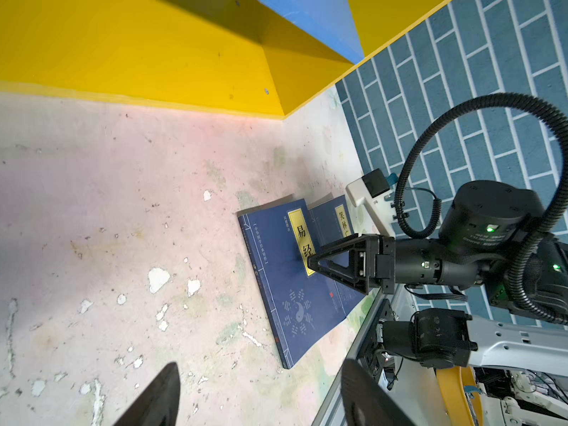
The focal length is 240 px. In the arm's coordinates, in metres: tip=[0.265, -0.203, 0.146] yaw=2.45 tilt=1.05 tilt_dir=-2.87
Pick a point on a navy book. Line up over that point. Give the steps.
Navy book: at (308, 302)
Spot straight below the gripper: (130, 348)
Offset right in the picture ≈ 0.223 m
Offset up in the picture ≈ 0.039 m
Picture right, in the arm's axes = (cos(yaw), sin(yaw)) = (cos(2.45), sin(2.45)) = (-0.770, 0.638)
Picture up, in the arm's axes = (-sin(yaw), cos(yaw)) = (-0.638, -0.770)
Move = offset right × picture right + offset up × picture up = 0.223 × (-0.770, 0.638) + 0.039 × (-0.638, -0.770) = (-0.197, 0.112) m
Goal = tip + move = (0.265, -0.203) + (-0.197, 0.112) = (0.068, -0.091) m
Distance to move = √((-0.197)² + 0.112²) = 0.227 m
Lined up before moving (within 0.02 m)? 0.227 ≥ 0.02, so no
